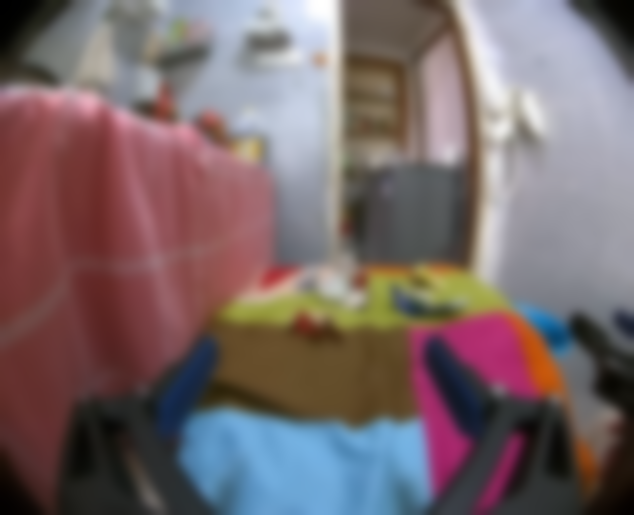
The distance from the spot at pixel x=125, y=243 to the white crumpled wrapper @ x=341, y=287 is 310 millimeters.
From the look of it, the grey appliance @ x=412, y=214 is 1277 millimeters from the camera.
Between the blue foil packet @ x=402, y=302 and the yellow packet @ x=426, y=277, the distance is 103 millimeters.
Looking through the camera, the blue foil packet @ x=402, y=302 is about 357 millimeters away.
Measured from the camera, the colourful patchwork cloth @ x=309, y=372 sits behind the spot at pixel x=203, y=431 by 78 millimeters.
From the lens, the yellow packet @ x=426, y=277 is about 422 millimeters away.
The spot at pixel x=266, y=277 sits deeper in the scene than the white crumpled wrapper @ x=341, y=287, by 105 millimeters.
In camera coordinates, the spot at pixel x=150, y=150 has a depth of 137 millimeters.
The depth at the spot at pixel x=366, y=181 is 1644 millimeters.
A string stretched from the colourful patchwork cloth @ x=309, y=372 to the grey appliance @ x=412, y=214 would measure 1249 millimeters.
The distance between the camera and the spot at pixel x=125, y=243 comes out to 122 millimeters.
